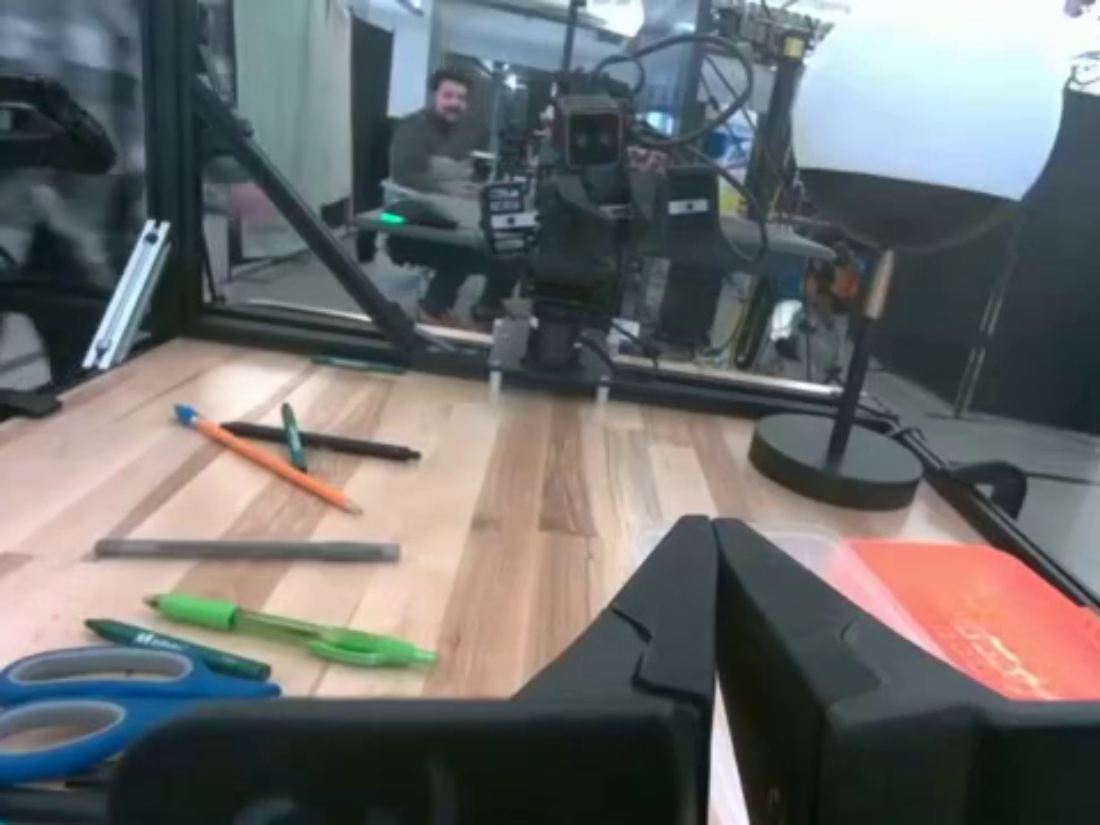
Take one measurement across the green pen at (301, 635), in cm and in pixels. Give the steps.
True span ≈ 13.9 cm
Edges: (144, 602), (431, 664)
Apparent span = sqrt((431 - 144)^2 + (664 - 602)^2) = 294 px
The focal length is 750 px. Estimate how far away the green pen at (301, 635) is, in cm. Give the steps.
Distance = focal length * true span / apparent span = 750 * 13.9 / 294 = 35.5 cm
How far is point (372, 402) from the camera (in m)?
0.645
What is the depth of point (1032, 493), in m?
3.294
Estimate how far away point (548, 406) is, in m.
0.710
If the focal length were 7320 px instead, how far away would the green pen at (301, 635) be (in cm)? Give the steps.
Distance = focal length * true span / apparent span = 7320 * 13.9 / 294 = 346.1 cm
